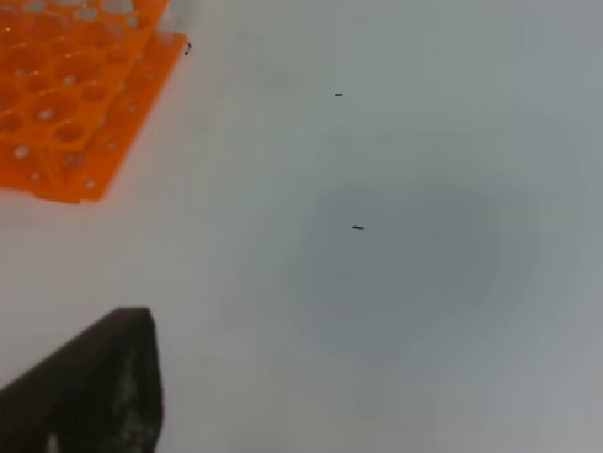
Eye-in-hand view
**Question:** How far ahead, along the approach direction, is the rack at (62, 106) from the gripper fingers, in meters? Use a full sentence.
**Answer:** Along where the gripper points, the separation between its tips and the rack at (62, 106) is 0.352 m.

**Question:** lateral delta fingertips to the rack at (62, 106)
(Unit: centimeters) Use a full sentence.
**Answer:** I need to move sideways to line up with the rack at (62, 106), and the move is 19.8 cm to the left.

